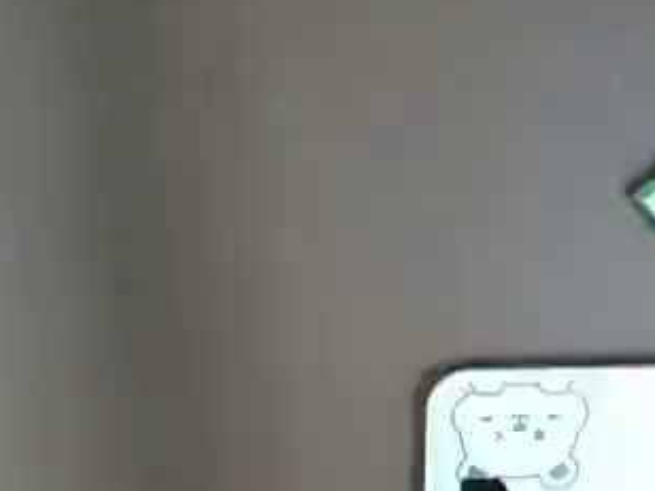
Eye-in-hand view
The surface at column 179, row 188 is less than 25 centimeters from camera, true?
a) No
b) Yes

a)

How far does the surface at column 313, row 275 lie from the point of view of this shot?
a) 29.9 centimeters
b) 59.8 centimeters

b)

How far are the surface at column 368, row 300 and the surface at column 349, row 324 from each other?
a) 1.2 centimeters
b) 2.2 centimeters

b)

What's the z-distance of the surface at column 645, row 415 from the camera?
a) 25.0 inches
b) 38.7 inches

a)

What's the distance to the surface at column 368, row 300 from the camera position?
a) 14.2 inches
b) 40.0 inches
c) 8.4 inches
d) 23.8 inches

d)

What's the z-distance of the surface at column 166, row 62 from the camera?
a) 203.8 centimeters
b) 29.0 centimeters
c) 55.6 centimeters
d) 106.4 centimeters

c)

